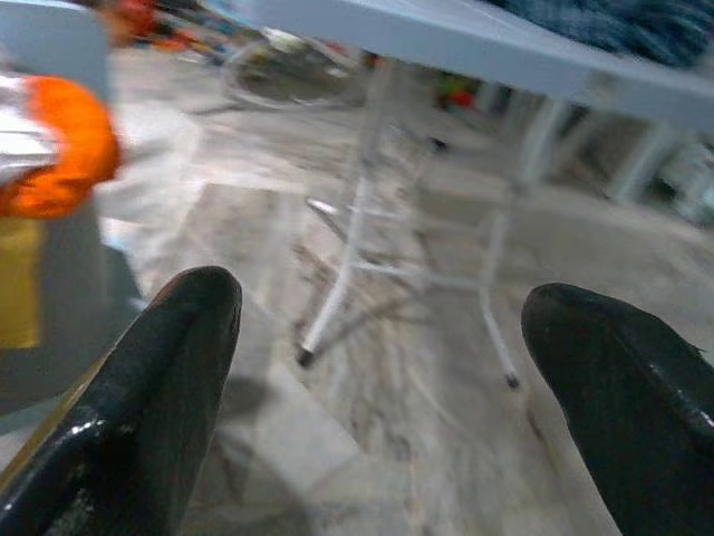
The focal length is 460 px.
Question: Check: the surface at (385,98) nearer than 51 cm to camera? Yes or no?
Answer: no

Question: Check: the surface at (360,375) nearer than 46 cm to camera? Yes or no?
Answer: no

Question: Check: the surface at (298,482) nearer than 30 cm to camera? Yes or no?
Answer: no

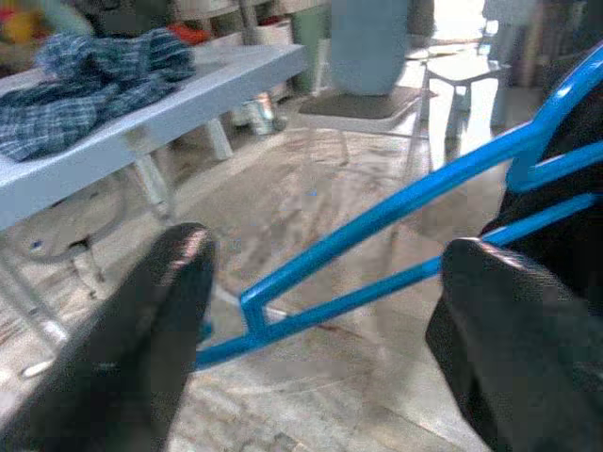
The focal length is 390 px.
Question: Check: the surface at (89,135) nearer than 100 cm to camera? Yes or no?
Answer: yes

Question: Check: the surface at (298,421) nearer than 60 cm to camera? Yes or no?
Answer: no

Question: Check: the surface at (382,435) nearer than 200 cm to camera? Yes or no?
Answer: yes

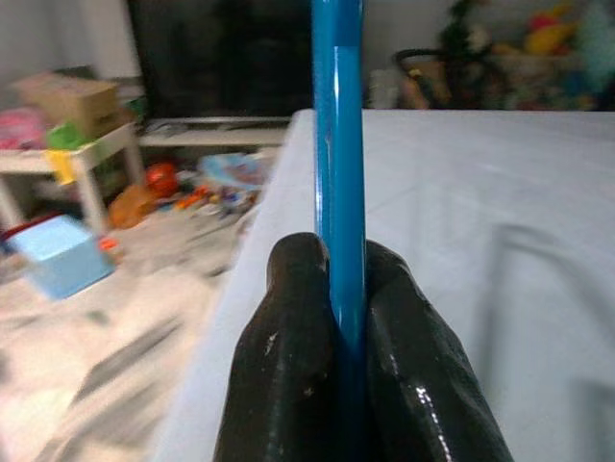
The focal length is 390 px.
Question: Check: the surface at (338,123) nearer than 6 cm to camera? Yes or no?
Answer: no

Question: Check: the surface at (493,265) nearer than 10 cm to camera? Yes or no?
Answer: no

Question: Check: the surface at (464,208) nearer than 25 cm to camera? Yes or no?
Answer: no

